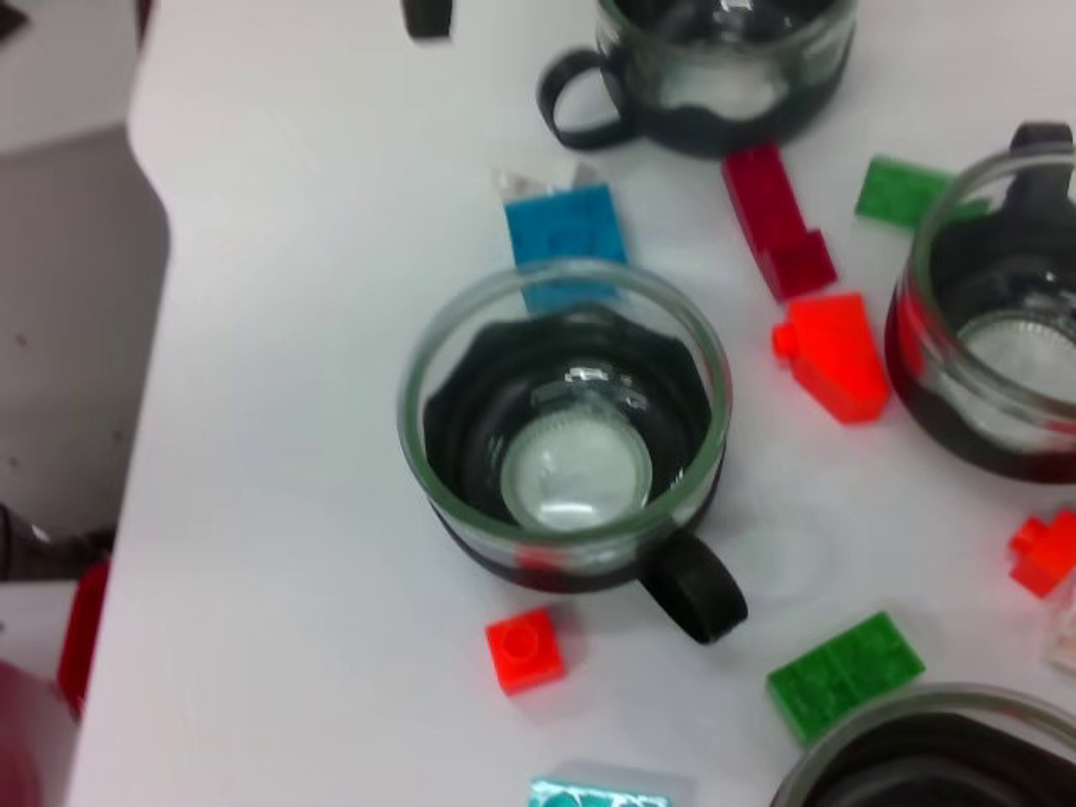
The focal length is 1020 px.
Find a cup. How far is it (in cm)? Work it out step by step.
Position in the image: (565, 394)
Endpoints: (555, 262), (577, 590)
Span in the image = sqrt((577 - 555)^2 + (590 - 262)^2) = 329 px
Physical span: about 8.5 cm
Depth = focal length * physical span / span in the image = 1020 * 8.5 / 329 = 26.4 cm
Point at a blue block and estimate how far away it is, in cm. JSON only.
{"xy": [565, 226], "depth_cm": 30.7}
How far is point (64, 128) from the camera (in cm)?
65.9
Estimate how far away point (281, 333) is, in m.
0.309
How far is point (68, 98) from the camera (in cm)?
66.7
